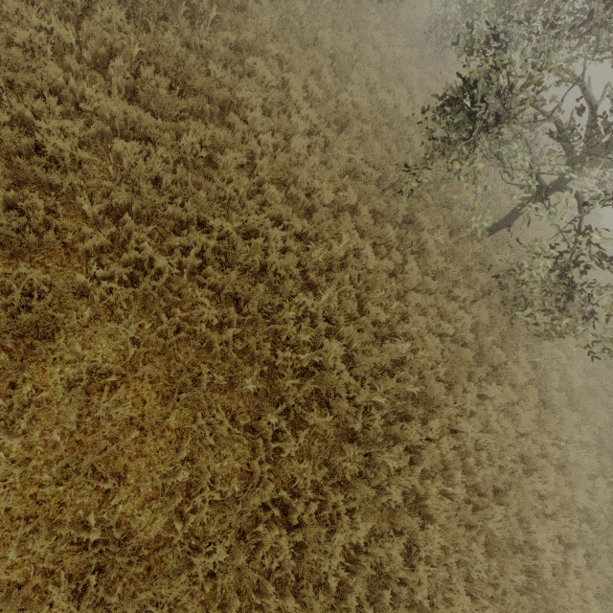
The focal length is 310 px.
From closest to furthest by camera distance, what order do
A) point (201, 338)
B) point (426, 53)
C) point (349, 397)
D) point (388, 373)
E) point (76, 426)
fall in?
point (76, 426), point (201, 338), point (349, 397), point (388, 373), point (426, 53)

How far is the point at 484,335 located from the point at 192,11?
1149 centimetres

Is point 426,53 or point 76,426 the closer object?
point 76,426

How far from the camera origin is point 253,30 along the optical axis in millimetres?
8539

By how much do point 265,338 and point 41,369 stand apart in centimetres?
314

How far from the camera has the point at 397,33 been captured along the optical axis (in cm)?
1504

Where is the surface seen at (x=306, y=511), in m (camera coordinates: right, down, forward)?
(0.01, 3.10, 4.63)

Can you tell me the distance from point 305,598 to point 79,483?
3.30 m

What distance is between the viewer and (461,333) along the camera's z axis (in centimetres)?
830

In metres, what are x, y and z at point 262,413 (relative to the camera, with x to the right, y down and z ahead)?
(-0.67, 1.64, 4.70)

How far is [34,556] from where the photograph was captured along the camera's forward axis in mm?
3275

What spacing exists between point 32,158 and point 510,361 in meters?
11.0

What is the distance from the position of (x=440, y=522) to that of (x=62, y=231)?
795cm

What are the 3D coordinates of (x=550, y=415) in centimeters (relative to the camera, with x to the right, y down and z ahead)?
(687, 306, 864)

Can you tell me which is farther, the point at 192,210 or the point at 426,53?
the point at 426,53

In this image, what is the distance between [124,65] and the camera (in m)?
5.93

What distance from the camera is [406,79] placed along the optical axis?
12.7 m

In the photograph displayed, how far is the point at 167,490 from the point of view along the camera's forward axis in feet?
12.7

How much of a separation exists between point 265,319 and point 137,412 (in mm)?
2508

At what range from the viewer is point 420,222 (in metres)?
8.95

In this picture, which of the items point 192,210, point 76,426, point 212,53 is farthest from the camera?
point 212,53

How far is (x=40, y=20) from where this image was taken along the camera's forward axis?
5273mm

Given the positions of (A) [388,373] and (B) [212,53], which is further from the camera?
(B) [212,53]
